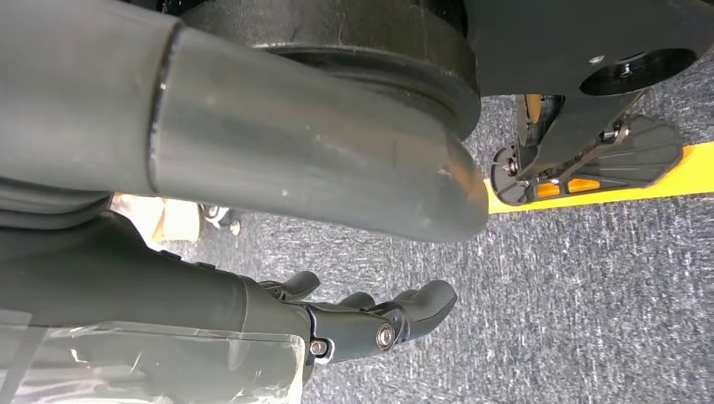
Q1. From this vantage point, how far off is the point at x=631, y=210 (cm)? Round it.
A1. Around 48 cm.

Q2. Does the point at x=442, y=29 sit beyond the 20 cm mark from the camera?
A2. nope

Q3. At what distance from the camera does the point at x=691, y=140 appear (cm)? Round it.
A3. Approximately 44 cm.

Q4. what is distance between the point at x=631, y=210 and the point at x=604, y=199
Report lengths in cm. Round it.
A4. About 3 cm.

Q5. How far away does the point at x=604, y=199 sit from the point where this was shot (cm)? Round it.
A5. I'd estimate 50 cm.

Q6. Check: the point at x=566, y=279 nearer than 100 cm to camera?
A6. yep

